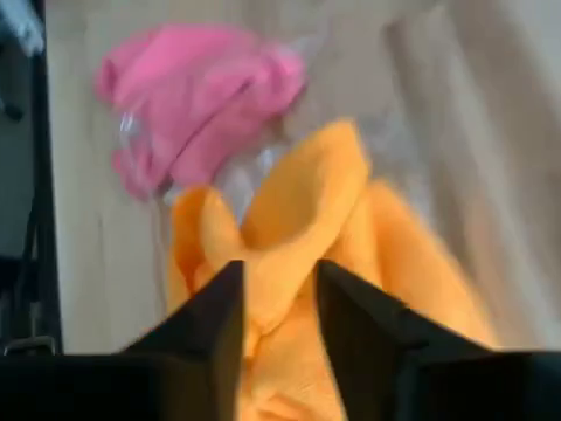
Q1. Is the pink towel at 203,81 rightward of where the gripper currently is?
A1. Nope

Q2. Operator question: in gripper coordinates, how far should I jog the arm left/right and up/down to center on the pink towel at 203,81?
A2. Left by 4.8cm, up by 4.6cm

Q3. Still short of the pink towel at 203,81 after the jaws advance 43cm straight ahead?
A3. Nope

